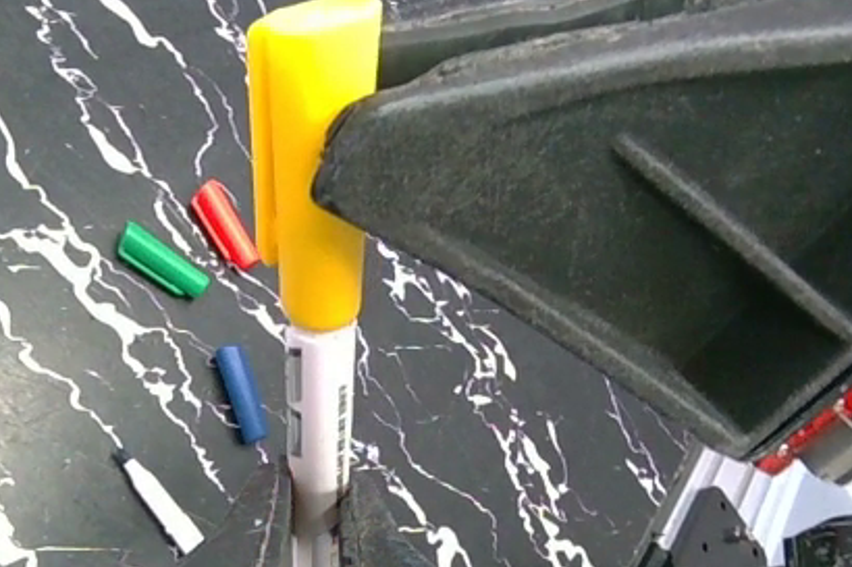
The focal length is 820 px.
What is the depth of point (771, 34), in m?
0.09
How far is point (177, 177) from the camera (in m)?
0.37
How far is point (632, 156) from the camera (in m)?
0.10
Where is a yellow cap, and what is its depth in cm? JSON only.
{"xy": [310, 50], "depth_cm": 8.5}
